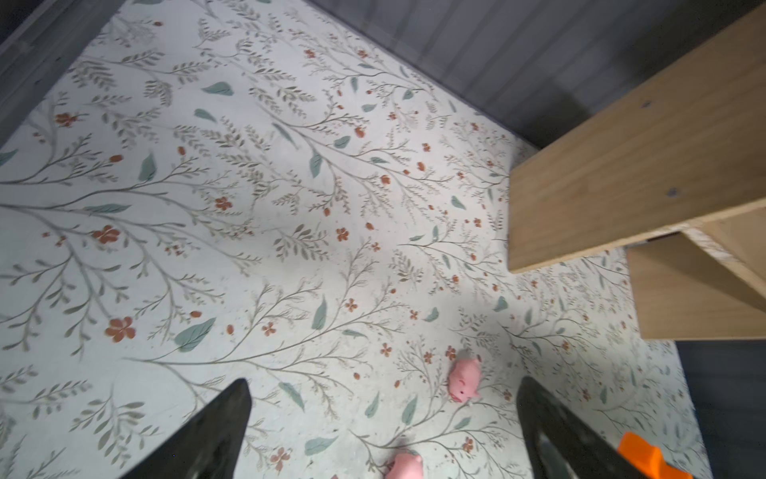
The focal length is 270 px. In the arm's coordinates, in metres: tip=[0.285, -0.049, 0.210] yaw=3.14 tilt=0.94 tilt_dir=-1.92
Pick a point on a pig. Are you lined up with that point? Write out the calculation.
Pig: pixel (465, 378)
Going straight down, the gripper lands at: (293, 374)
Offset right in the image ≈ 0.192 m
Offset up in the image ≈ -0.009 m
Image right, in the arm's axes = (cos(yaw), sin(yaw)) = (cos(3.14), sin(3.14)) = (-1.000, 0.002)
Image up, in the arm's axes = (-sin(yaw), cos(yaw)) = (-0.002, -1.000)
Move = offset right × image right + offset up × image up = 0.192 × (-1.000, 0.002) + (-0.009) × (-0.002, -1.000) = (-0.192, 0.009) m
New position = tip + move = (0.285, -0.049) + (-0.192, 0.009) = (0.093, -0.040) m
Distance to move = √((-0.192)² + 0.009²) = 0.192 m
Lined up (within 0.02 m)? 0.192 ≥ 0.02, so no
